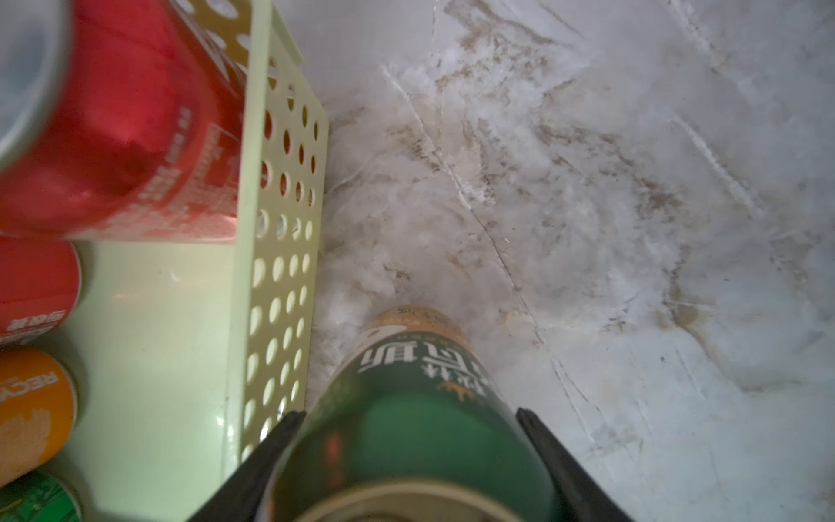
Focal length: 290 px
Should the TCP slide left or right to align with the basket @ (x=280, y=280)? Left
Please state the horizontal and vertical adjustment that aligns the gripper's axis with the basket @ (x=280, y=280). 5 cm left / 3 cm up
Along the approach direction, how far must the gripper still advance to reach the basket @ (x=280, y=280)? 3 cm
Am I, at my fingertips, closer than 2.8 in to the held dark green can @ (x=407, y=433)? Yes
